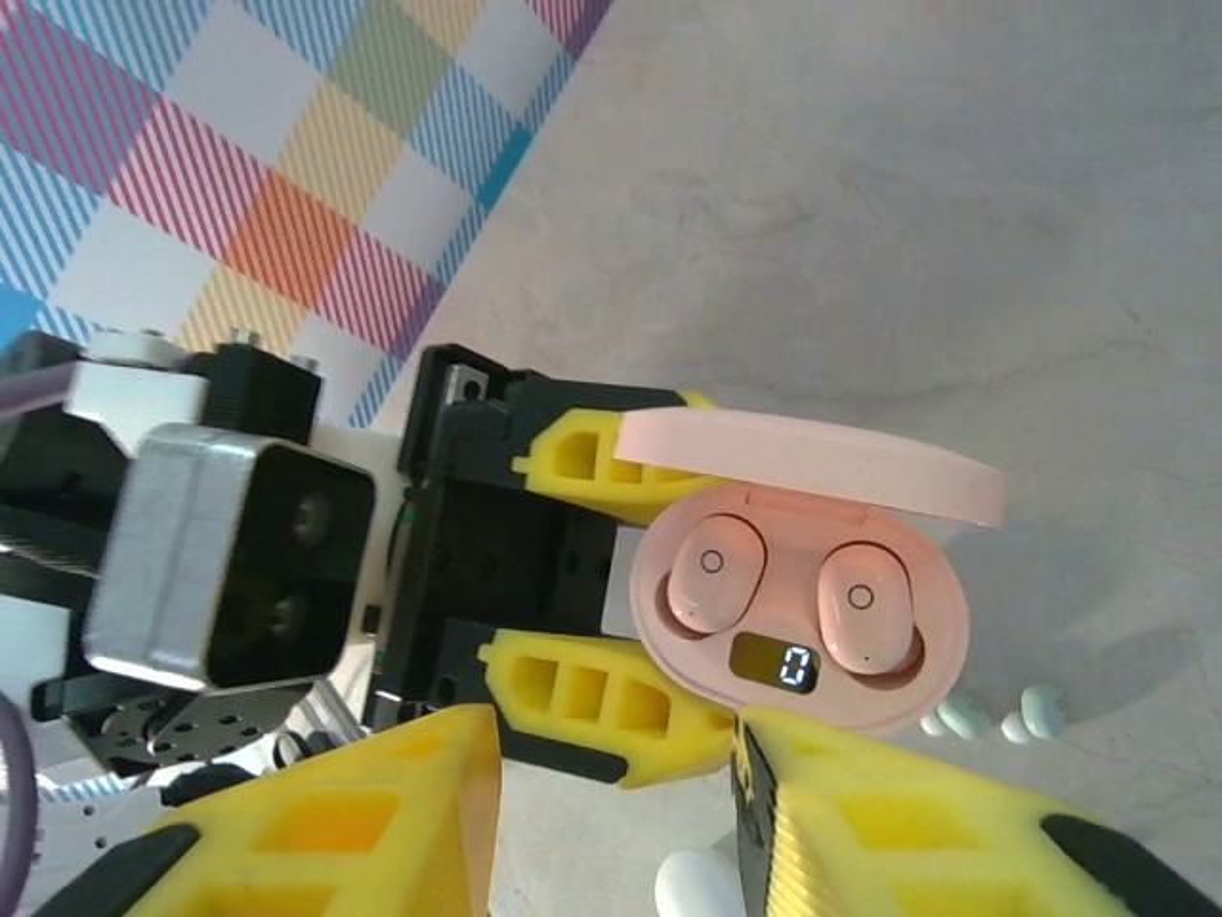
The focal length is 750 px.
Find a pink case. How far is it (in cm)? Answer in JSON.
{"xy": [804, 459], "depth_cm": 10.0}
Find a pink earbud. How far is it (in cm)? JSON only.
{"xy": [863, 577], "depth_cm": 12.2}
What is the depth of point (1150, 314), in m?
0.338
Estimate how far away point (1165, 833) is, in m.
0.277
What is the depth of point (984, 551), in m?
0.346
